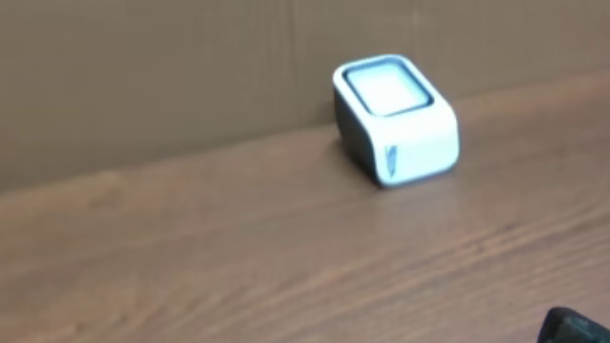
I'm trying to figure out how much farther back the spot at pixel 563,5 is than the spot at pixel 473,223. Any idea? Report lengths in mm. Return JSON. -> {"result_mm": 215}
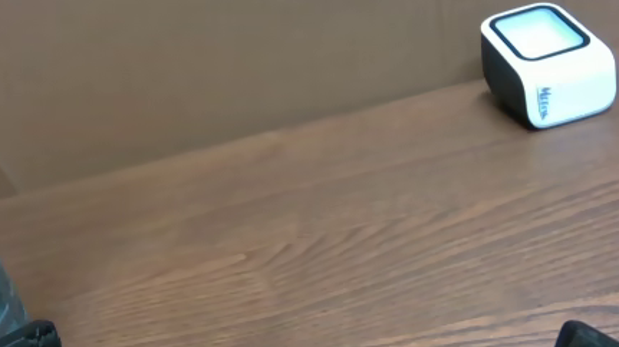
I'm trying to figure out how much farther back the spot at pixel 23,65 is than the spot at pixel 569,136. Any idea? Report lengths in mm. Return JSON. -> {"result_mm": 175}
